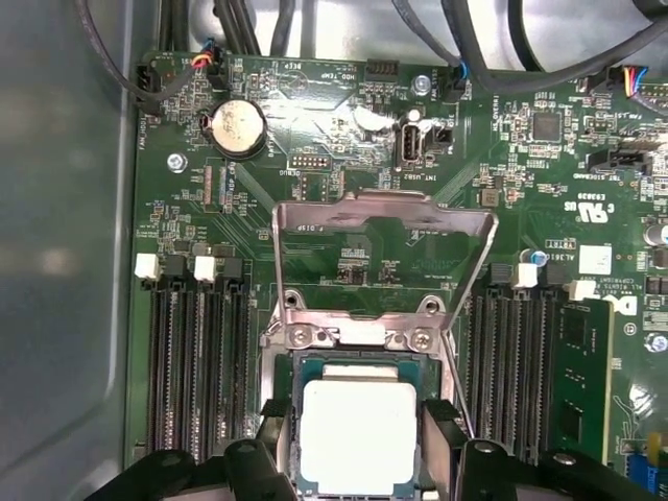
The camera's distance to the module at column 585, row 377 comes out to 0.14 m.
Seen from the camera, the green motherboard at column 314, row 157 lies at a depth of 0.16 m.
From the lens, the surface at column 339, row 470 is about 0.16 m away.
The green motherboard at column 314, row 157 lies at a distance from the cpu at column 357, row 432 of about 0.11 m.
The camera's distance to the surface at column 70, row 308 comes out to 0.13 m.
For the surface at column 37, row 240 versus the cpu at column 357, row 432, closer to the camera is the surface at column 37, row 240.
The surface at column 191, row 375 is at a depth of 0.16 m.
The surface at column 201, row 91 is at a depth of 0.16 m.
